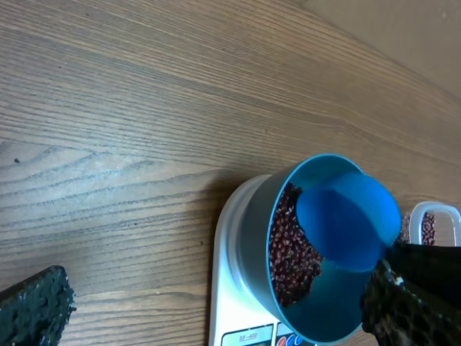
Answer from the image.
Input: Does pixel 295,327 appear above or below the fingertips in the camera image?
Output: below
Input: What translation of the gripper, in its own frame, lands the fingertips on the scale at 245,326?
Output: right by 2.2 centimetres, down by 20.5 centimetres and forward by 14.4 centimetres
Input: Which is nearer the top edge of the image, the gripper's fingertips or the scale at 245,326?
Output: the gripper's fingertips
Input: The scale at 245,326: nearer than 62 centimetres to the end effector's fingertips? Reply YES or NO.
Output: YES
